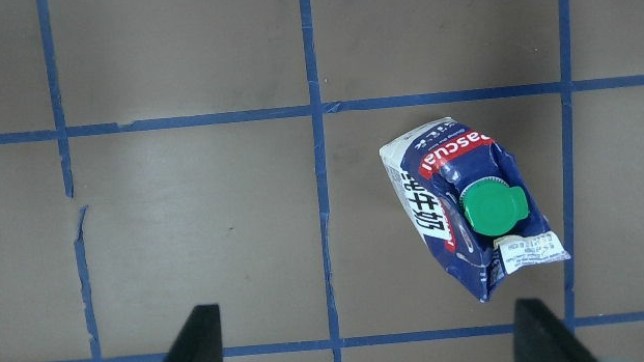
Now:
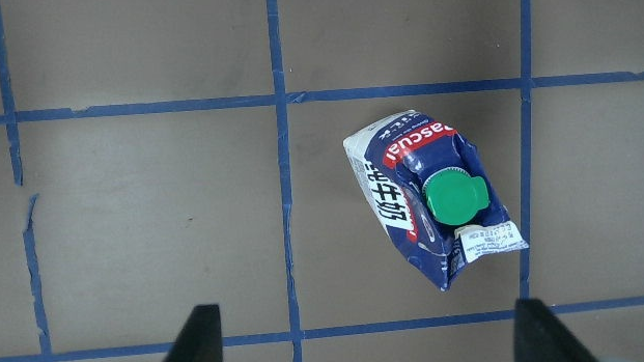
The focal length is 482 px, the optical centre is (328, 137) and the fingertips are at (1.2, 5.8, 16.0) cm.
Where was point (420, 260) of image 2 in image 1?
[459, 271]
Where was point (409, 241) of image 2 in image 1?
[447, 251]
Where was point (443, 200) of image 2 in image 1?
[481, 210]
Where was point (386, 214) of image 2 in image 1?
[423, 223]
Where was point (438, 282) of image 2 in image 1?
[477, 293]
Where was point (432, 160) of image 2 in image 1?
[469, 170]
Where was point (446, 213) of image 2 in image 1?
[484, 223]
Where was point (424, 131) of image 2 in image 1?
[460, 140]
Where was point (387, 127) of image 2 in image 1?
[423, 136]
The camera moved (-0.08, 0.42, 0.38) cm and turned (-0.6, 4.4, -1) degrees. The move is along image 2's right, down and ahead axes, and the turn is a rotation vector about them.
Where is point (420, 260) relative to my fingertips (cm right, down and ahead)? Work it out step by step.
Match in image 1: (459, 271)
Lens distortion: small
Corrected for the turn = (459, 271) rotated by (0.6, -4.4, 1) degrees = (417, 265)
Disparity in y = 265 − 260 = 5 px, too small to triangulate
Estimated depth ≈ 30.9 cm
Right of the camera = (x − centre x) × depth / focal length = (420 − 328) × 30.9 / 482 = 5.9 cm
Down from the camera = (y − centre y) × depth / focal length = (260 − 137) × 30.9 / 482 = 7.9 cm
Offset = (right, down, depth) − fingertips = (5.9, 7.9, 30.9) − (1.2, 5.8, 16.0) = (4.7, 2.1, 14.9) cm
Would the fingertips close on that exact spot? no
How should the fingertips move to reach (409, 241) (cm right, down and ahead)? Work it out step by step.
Match in image 1: (447, 251)
Lens distortion: small
Corrected for the turn = (447, 251) rotated by (0.6, -4.4, 1) degrees = (406, 246)
Disparity in y = 246 − 241 = 5 px, too small to triangulate
Estimated depth ≈ 33.2 cm
Right of the camera = (x − centre x) × depth / focal length = (409 − 328) × 33.2 / 482 = 5.6 cm
Down from the camera = (y − centre y) × depth / focal length = (241 − 137) × 33.2 / 482 = 7.2 cm
Offset = (right, down, depth) − fingertips = (5.6, 7.2, 33.2) − (1.2, 5.8, 16.0) = (4.4, 1.4, 17.2) cm
Would the fingertips close on that exact spot? no
